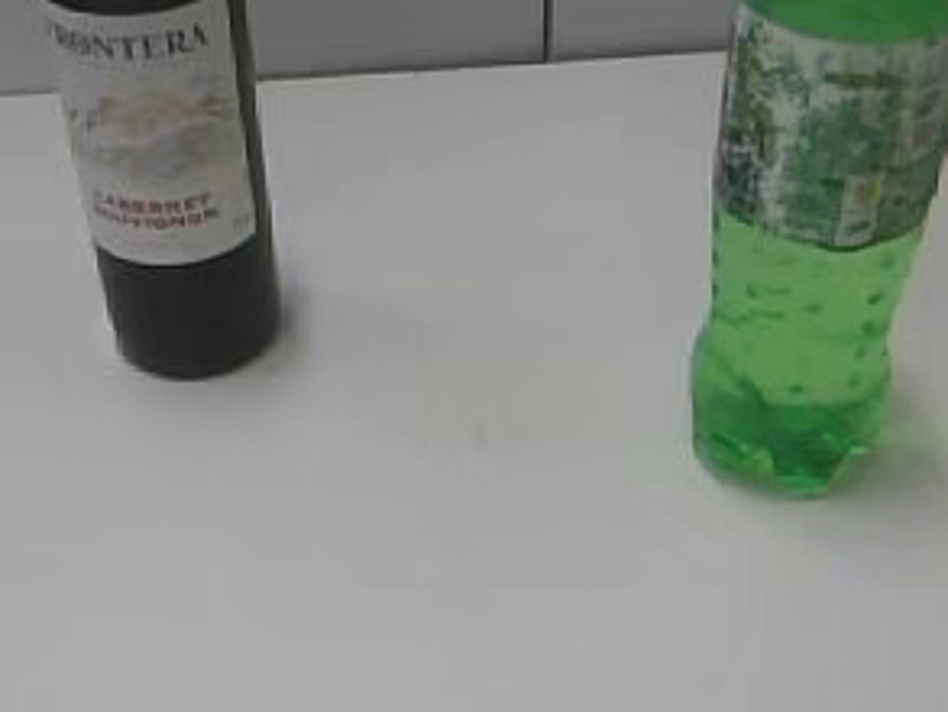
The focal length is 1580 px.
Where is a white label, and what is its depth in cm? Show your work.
Pixel: (150, 92)
Edge pixels: (138, 15), (172, 265)
Size in the image = √((172 − 138)² + (265 − 15)²) = 252 px
Physical size ≈ 8.2 cm
Distance from the camera = focal length × physical size / size in the image = 1580 × 8.2 / 252 = 51.4 cm
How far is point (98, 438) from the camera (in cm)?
53.5
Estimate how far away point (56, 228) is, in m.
0.62
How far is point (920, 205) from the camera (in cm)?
43.5
